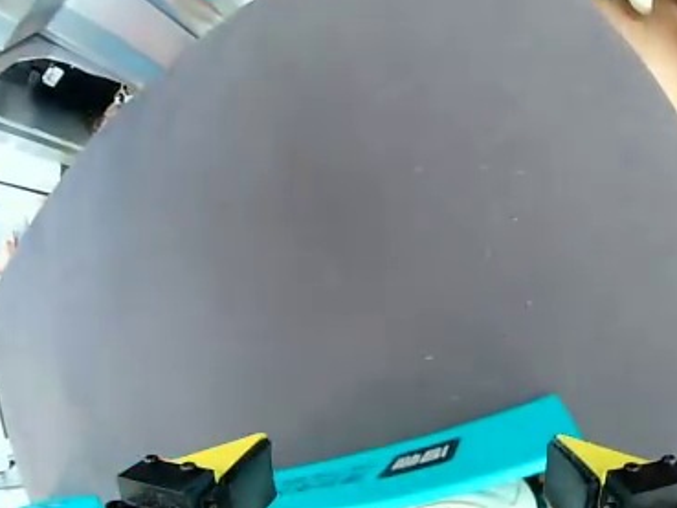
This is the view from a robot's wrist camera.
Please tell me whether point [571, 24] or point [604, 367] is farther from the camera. point [571, 24]
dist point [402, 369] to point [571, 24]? around 40.6 cm
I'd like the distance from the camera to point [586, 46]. around 30.4 cm
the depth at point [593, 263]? around 27.6 cm
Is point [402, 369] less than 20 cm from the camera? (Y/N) N
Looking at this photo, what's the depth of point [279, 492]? around 27.6 cm
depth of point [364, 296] around 35.7 cm
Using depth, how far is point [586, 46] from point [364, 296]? around 35.0 cm
